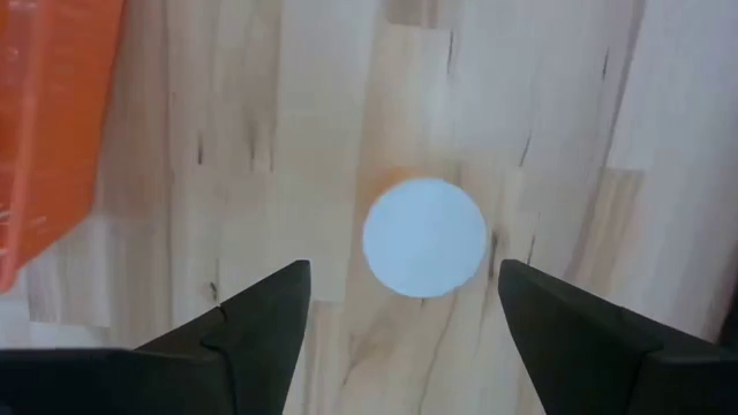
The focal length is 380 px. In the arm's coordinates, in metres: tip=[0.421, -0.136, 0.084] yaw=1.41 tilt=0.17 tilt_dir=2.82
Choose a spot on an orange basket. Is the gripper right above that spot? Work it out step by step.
Orange basket: pixel (58, 32)
Spot straight below the gripper: (397, 247)
Gap right in the image ≈ -0.120 m
Gap up in the image ≈ 0.075 m
Image right, in the arm's axes = (cos(yaw), sin(yaw)) = (cos(1.41), sin(1.41)) = (0.160, 0.987)
Image up, in the arm's axes = (-sin(yaw), cos(yaw)) = (-0.987, 0.160)
Move = gap right · image right + gap up · image up = -0.120 · (0.160, 0.987) + 0.075 · (-0.987, 0.160) = (-0.093, -0.106) m
New position = tip + move = (0.421, -0.136) + (-0.093, -0.106) = (0.328, -0.242) m
Length of the move = √((-0.093)² + (-0.106)²) = 0.141 m
Lined up (within 0.02 m)? 0.141 ≥ 0.02, so no
